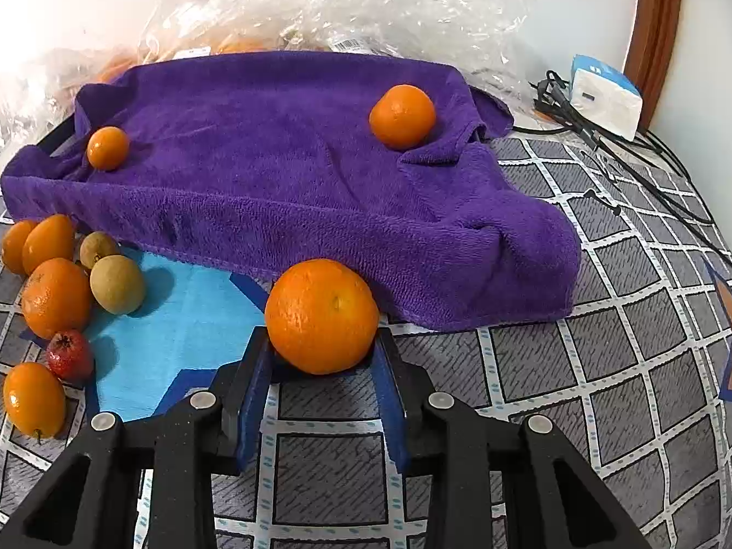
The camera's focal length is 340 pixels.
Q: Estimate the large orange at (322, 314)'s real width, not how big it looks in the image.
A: 37 mm
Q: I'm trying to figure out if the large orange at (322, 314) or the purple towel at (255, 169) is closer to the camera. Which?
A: The large orange
